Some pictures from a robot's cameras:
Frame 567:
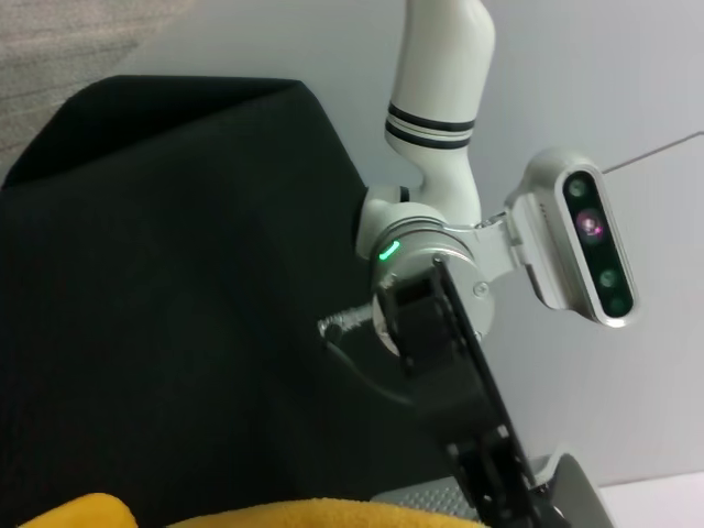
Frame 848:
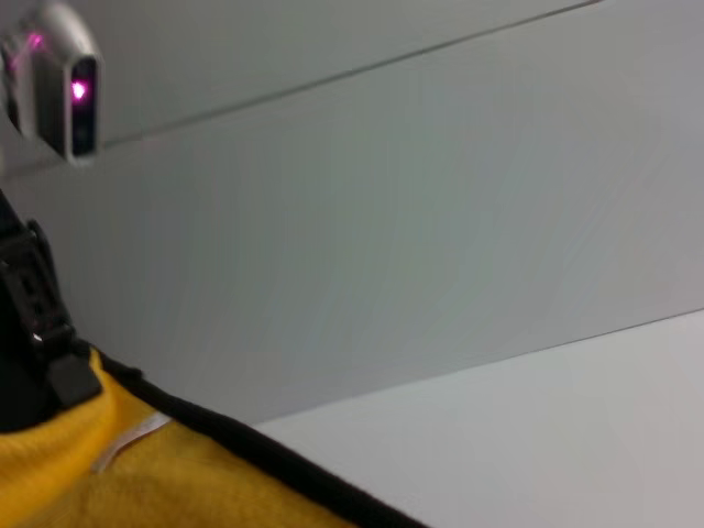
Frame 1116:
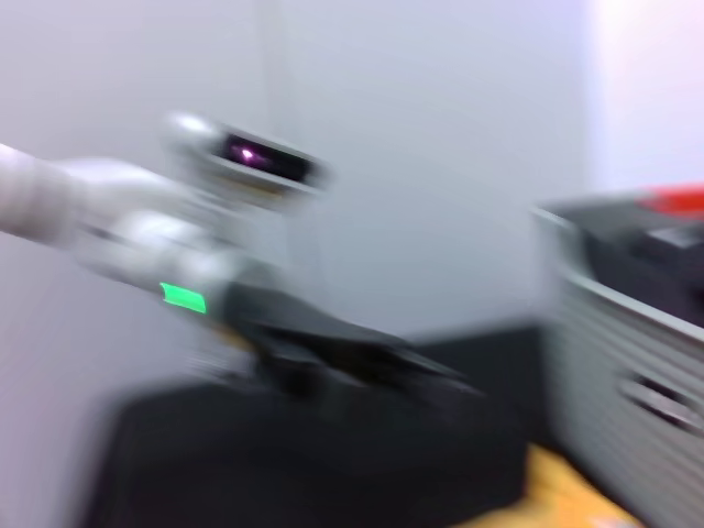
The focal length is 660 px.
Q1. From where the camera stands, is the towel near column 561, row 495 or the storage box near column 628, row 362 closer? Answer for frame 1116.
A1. the storage box

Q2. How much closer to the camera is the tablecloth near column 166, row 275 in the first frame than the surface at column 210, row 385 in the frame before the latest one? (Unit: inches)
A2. 12 inches

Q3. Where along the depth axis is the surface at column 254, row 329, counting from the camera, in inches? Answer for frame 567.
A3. approximately 22 inches

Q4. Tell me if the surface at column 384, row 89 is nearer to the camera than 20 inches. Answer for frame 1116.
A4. no

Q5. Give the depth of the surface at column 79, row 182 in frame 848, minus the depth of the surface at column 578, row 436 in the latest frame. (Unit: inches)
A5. 8 inches

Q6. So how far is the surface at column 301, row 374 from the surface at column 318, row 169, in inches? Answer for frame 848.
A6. approximately 10 inches

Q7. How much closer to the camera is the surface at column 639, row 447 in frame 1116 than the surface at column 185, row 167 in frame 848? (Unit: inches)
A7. 11 inches

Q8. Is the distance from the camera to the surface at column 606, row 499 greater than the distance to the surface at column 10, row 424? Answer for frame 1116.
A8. no

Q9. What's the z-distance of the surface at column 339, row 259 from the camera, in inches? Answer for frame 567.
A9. approximately 28 inches

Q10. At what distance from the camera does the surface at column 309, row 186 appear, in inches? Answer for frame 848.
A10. approximately 27 inches

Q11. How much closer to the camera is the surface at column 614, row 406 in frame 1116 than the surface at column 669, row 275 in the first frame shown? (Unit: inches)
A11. 12 inches

